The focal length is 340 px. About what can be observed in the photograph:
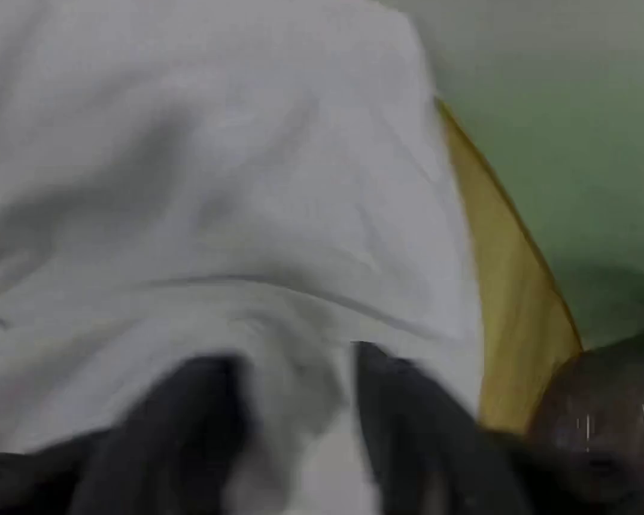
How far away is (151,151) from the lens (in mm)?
131

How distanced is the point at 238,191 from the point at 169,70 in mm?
73

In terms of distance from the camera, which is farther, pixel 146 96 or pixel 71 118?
pixel 146 96

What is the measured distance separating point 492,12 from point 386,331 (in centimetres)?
23.5

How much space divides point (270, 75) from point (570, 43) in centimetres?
22.2

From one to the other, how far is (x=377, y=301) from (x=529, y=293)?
0.226 m

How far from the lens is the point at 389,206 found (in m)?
0.200

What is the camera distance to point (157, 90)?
0.446 ft

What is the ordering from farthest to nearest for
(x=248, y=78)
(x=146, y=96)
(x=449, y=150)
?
(x=449, y=150) → (x=248, y=78) → (x=146, y=96)

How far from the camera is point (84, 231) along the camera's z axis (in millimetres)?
115

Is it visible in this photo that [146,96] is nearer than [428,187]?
Yes

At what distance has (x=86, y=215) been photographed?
0.115 metres

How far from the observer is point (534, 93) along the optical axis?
0.716ft

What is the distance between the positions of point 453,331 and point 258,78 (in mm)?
207

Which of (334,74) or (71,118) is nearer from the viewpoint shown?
(71,118)

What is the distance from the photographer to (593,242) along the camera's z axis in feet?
0.969

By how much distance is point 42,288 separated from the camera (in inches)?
3.69

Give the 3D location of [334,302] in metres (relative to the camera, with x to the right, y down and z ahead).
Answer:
(0.006, 0.023, 0.170)

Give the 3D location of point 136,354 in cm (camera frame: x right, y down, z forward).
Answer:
(-6.4, 3.6, 10.6)

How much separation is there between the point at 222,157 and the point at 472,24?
21.3cm

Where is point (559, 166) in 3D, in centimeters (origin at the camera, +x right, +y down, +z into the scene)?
(22.0, -7.4, 25.6)

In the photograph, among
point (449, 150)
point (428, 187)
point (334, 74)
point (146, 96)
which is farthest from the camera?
point (449, 150)

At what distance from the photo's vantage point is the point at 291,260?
0.543 ft
